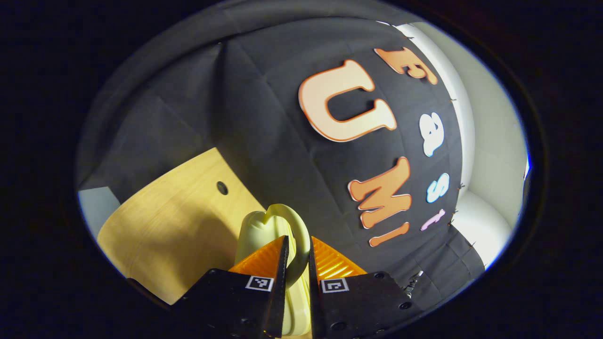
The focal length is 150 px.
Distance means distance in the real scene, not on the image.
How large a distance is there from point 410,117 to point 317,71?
0.447 m

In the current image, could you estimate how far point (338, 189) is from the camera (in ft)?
2.091

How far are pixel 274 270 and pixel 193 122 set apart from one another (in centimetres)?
65.9

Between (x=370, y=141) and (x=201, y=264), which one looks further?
(x=370, y=141)

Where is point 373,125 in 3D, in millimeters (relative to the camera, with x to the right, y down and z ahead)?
(280, -208, 509)

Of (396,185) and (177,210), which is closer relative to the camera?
(177,210)

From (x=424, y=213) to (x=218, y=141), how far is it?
130.5cm

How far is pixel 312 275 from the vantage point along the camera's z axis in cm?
7.3

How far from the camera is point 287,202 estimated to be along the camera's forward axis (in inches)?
26.80

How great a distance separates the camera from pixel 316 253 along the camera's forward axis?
0.104m

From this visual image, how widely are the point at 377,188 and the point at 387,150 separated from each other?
206 mm

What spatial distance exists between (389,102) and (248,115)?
0.555 m

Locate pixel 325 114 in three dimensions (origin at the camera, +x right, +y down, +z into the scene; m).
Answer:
(0.087, -0.233, 0.495)

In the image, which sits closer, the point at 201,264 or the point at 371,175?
the point at 201,264

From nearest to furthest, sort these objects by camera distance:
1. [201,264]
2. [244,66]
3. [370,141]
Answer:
[201,264] → [244,66] → [370,141]

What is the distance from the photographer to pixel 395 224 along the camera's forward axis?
0.759 metres

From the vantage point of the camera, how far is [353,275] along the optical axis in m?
0.071

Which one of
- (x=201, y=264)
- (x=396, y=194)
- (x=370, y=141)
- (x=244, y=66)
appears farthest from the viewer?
(x=396, y=194)

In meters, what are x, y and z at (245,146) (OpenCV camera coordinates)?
(-0.217, -0.115, 0.555)

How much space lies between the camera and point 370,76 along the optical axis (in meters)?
0.423

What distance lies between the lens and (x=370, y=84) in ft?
1.437

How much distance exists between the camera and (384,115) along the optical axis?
19.35 inches

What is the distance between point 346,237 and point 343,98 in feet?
2.657
